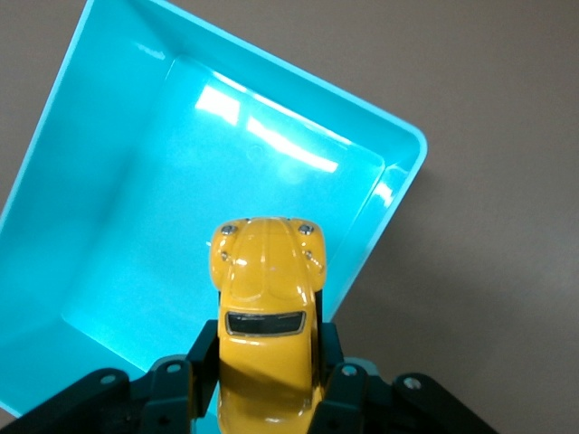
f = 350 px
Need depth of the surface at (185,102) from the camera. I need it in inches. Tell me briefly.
Looking through the camera, the surface at (185,102) is about 12.9 in away.
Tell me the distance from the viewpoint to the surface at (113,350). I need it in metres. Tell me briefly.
Relative to the camera, the surface at (113,350) sits at a depth of 0.362 m.
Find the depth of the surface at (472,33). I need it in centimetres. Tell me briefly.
The range from the camera to the surface at (472,33) is 29.1 cm.
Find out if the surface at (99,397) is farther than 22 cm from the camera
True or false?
false
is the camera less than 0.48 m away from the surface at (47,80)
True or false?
true
